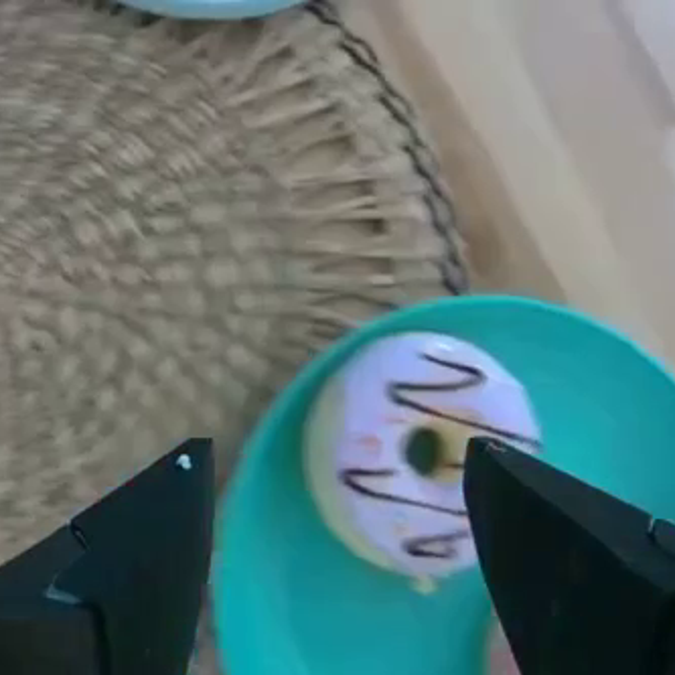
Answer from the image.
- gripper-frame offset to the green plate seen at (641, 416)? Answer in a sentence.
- The TCP reaches the green plate seen at (641, 416) after a tool-frame translation of 12.1 cm right, 5.0 cm down and 12.9 cm forward.
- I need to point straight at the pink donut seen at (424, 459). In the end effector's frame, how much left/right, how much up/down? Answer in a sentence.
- Aligning the claw with the pink donut seen at (424, 459) in the tool frame takes 3.3 cm right and 5.0 cm down.
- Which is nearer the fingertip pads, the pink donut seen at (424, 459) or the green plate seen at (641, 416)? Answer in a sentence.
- Of the pink donut seen at (424, 459) and the green plate seen at (641, 416), the manipulator's fingertips sit nearer to the pink donut.
